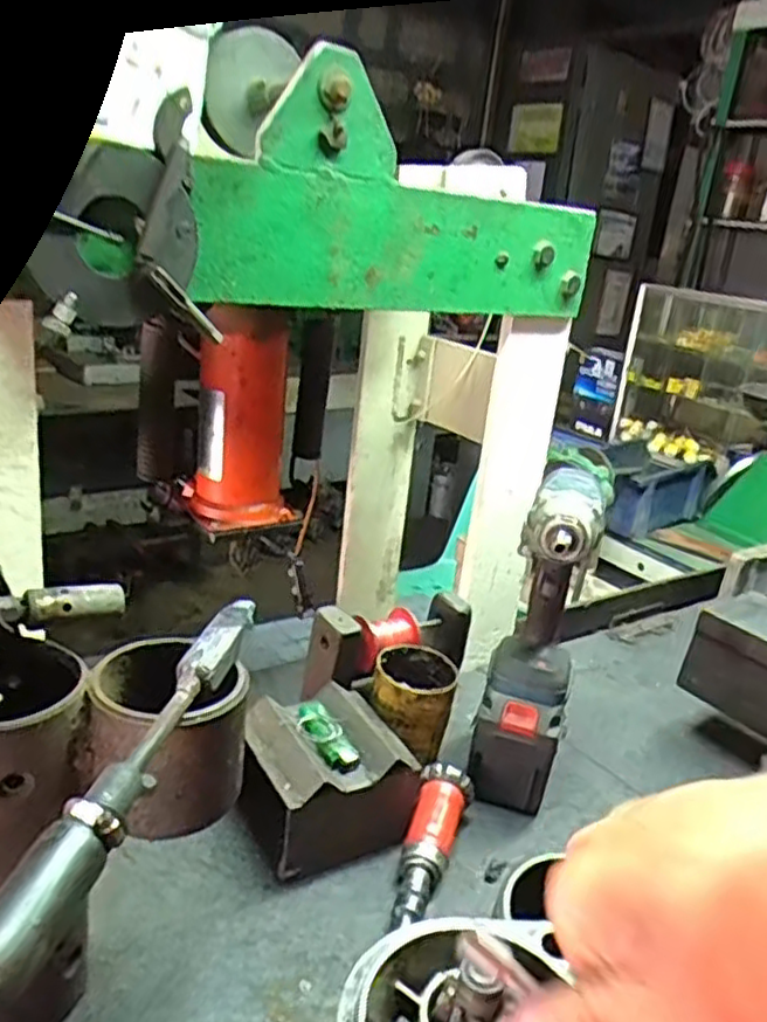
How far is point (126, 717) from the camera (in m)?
0.415
